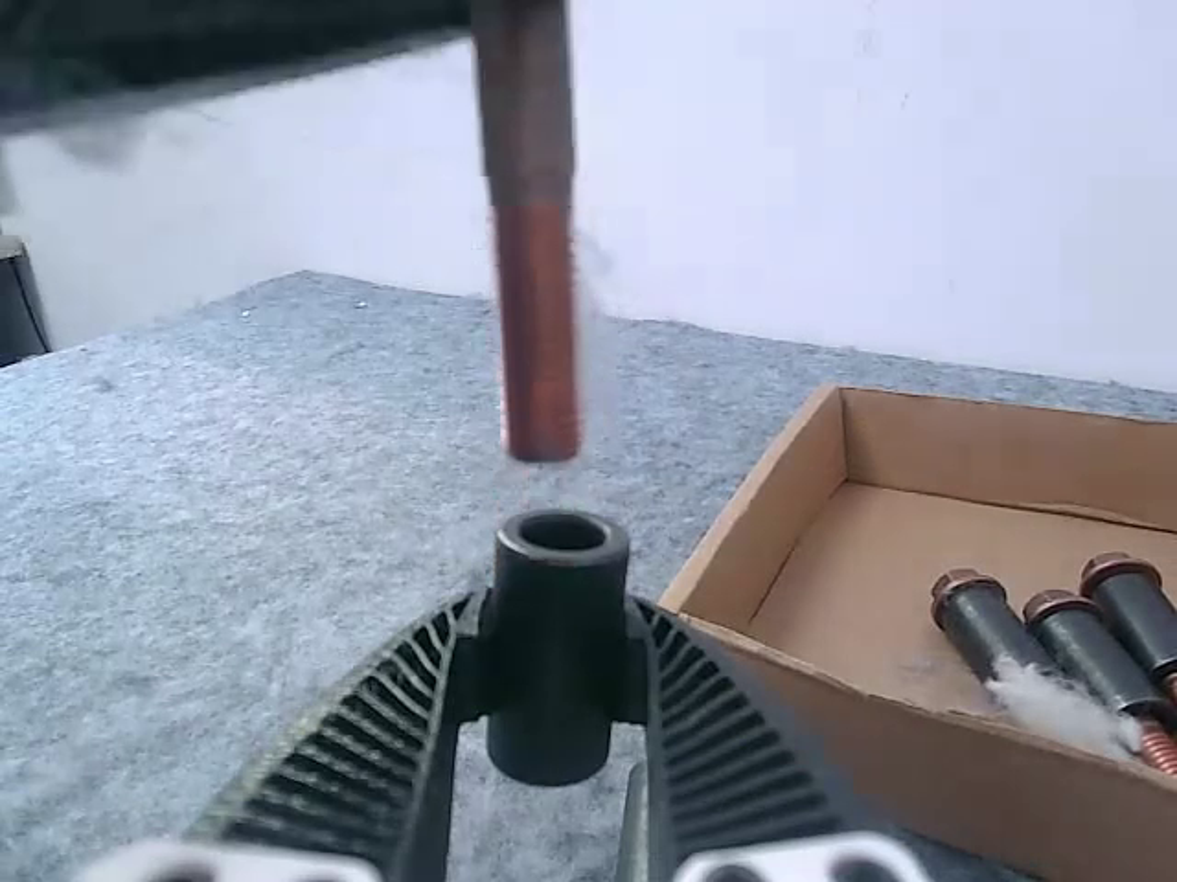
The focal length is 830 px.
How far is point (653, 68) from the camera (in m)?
0.456
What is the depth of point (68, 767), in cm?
22.3
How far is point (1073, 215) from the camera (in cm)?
37.2
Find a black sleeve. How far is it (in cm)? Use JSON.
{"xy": [558, 636], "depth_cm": 11.0}
